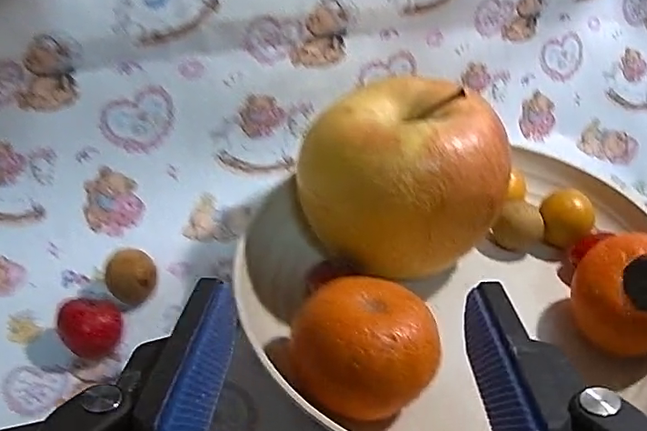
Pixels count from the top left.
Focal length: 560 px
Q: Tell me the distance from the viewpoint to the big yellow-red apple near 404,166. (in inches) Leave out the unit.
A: 7.6
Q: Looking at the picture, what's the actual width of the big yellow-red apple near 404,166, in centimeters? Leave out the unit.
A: 8.0
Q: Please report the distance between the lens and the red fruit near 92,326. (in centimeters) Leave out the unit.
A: 18.6
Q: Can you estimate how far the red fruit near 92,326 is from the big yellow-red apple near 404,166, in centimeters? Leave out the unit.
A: 13.0
